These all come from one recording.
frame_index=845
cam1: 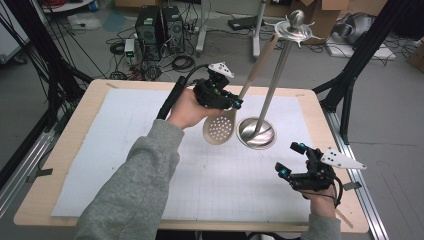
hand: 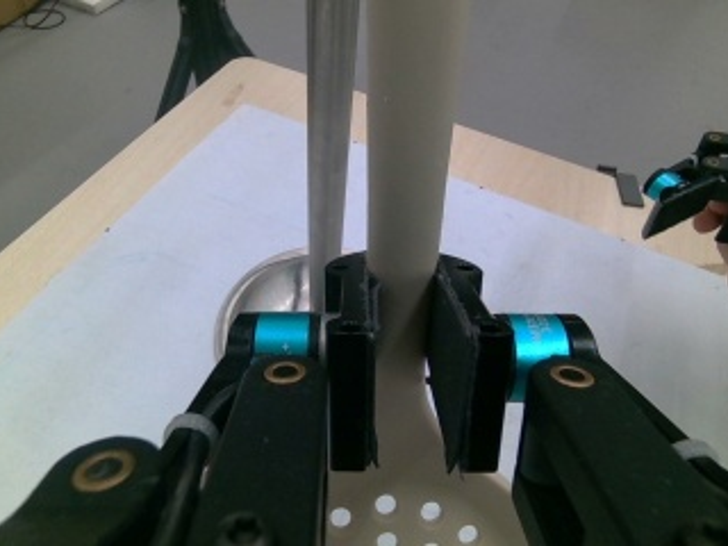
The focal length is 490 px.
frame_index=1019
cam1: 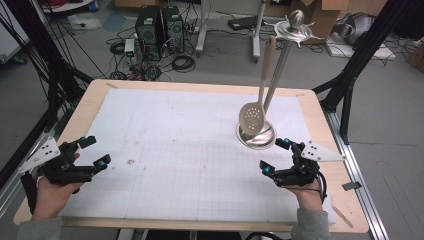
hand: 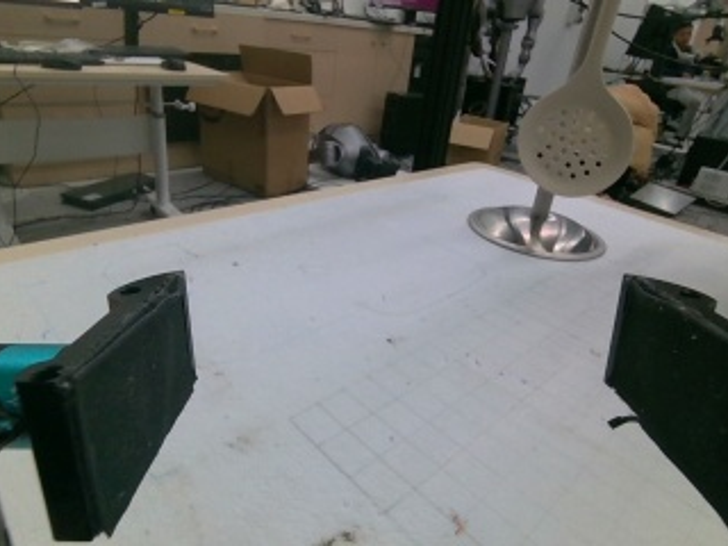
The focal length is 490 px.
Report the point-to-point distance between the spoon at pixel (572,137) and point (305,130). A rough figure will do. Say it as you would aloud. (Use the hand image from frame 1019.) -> two hundred three centimetres
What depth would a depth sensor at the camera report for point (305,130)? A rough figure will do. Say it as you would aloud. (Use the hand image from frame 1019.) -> two hundred thirty-six centimetres
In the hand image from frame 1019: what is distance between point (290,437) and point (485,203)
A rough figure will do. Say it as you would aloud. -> forty-seven centimetres
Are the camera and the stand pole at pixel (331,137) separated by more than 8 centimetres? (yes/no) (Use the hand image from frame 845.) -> yes
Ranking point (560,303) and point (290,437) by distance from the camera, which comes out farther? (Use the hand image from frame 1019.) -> point (560,303)
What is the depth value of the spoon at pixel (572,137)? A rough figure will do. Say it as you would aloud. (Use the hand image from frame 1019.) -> forty-six centimetres
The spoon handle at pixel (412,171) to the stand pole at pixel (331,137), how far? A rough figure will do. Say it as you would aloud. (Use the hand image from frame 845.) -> eight centimetres
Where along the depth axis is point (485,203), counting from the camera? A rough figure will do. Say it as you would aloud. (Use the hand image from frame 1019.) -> sixty-four centimetres
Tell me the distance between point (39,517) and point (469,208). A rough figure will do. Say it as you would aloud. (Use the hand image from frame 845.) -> forty centimetres
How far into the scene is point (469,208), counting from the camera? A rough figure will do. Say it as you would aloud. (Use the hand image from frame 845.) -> forty-two centimetres
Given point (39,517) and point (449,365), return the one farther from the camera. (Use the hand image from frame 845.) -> point (449,365)
